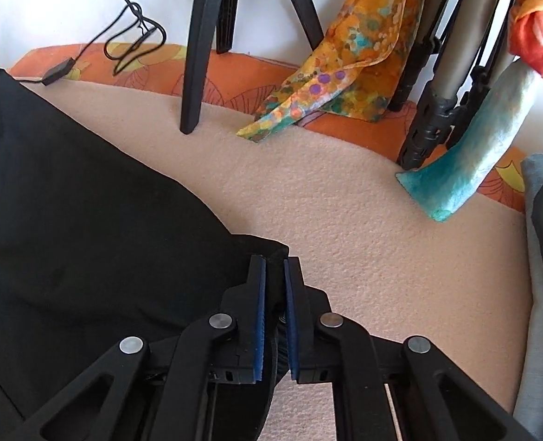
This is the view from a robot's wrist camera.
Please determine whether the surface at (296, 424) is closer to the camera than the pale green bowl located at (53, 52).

Not visible.

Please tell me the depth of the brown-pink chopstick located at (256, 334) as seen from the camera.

Brown-pink chopstick not visible.

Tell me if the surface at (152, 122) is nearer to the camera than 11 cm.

No.

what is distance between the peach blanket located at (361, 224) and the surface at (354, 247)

Approximately 1.3 cm.

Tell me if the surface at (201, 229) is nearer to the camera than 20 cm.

Yes.

